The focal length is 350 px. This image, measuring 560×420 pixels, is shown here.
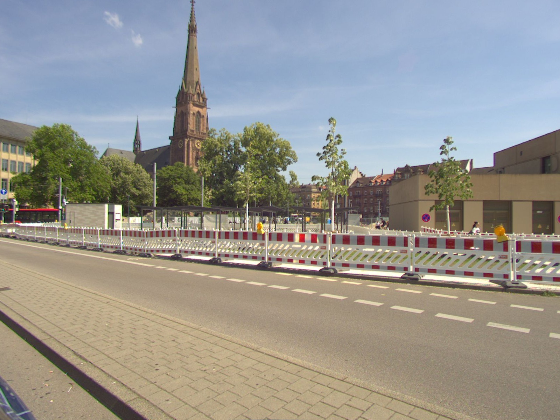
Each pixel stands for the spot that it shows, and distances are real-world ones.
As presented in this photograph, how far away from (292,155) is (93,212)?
44337 mm

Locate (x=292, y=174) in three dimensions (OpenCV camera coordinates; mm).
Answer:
(2505, -7104, 71164)

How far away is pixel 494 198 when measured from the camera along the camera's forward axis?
23.1 m

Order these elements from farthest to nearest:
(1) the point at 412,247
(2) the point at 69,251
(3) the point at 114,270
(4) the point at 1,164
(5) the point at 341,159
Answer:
(4) the point at 1,164 > (2) the point at 69,251 > (5) the point at 341,159 > (3) the point at 114,270 > (1) the point at 412,247

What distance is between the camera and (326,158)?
15.0 metres

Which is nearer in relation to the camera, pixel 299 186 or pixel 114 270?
pixel 114 270

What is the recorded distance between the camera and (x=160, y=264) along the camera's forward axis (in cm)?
1205

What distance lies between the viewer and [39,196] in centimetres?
6752

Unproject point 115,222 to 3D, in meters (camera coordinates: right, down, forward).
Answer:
(-15.19, 1.11, 31.85)

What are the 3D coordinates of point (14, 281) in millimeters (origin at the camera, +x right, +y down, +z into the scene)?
(-5742, 1495, 7417)

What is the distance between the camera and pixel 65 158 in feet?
226

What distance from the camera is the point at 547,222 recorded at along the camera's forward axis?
23.0m

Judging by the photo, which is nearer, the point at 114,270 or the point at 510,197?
the point at 114,270

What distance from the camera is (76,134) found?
72.9m

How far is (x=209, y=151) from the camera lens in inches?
2797

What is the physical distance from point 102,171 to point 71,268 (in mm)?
75625

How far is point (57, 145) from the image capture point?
6802 cm

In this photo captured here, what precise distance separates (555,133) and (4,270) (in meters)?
30.4

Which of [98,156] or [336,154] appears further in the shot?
[98,156]

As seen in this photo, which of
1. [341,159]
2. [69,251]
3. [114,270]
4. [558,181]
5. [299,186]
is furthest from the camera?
[299,186]

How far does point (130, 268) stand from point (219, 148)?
6137 cm

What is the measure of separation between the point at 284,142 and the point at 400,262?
54.2 meters

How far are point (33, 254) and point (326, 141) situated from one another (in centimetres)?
1364
